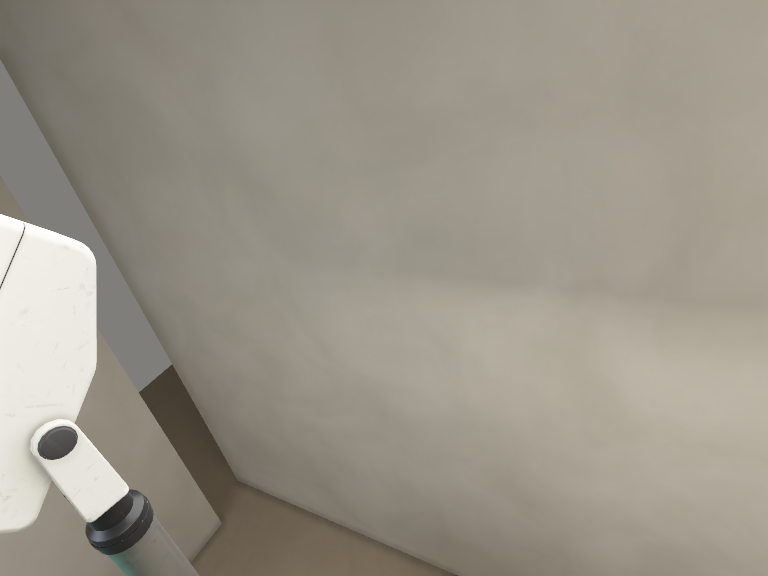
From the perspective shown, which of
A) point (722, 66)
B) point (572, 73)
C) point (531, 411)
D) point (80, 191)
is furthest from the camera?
point (80, 191)

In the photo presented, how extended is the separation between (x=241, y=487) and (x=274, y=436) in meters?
0.695

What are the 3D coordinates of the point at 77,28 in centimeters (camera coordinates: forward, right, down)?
(128.3, -80.1, -67.8)

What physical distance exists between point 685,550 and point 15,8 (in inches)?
91.26

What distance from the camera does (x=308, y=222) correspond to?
1271 mm

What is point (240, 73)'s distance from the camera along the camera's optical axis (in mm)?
1110

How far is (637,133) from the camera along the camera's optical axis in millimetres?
794

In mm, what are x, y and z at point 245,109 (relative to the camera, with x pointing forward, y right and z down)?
(1162, -328, -422)

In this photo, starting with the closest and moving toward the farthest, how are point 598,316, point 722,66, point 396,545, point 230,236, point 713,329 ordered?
1. point 722,66
2. point 713,329
3. point 598,316
4. point 230,236
5. point 396,545

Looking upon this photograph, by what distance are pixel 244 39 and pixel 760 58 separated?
92.7 cm

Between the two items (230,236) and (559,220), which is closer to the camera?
(559,220)

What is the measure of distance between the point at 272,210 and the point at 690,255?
3.153ft

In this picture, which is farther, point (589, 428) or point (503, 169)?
point (589, 428)

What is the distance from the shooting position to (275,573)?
7.050 feet

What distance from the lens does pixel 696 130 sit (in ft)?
2.470

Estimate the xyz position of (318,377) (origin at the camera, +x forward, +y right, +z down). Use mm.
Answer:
(1664, -222, 303)

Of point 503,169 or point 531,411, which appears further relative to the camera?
point 531,411

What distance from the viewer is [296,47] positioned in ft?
3.296

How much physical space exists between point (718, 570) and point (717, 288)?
0.865 metres

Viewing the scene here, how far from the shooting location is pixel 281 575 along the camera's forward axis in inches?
84.10

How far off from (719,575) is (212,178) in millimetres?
1702

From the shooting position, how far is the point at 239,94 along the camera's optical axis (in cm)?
114.5

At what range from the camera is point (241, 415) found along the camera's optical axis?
2135 mm
